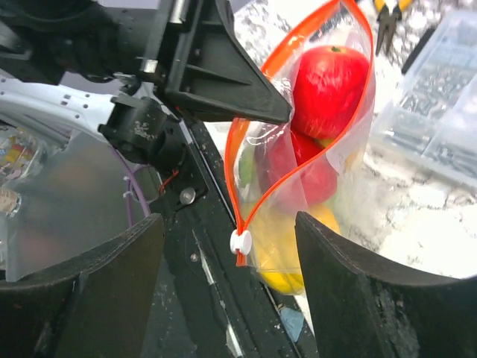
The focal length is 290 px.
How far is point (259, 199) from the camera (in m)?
0.20
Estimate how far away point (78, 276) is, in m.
0.07
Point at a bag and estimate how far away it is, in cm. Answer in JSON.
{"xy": [276, 180], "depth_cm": 21.3}
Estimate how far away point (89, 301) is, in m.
0.07
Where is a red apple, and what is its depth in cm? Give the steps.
Pixel: (330, 81)
Edge pixels: (315, 138), (339, 47)
Span in the image = sqrt((339 - 315)^2 + (138 - 47)^2) = 94 px
Physical span ≈ 7.4 cm
Distance from the camera = focal length * physical span / span in the image = 290 * 7.4 / 94 = 22.8 cm
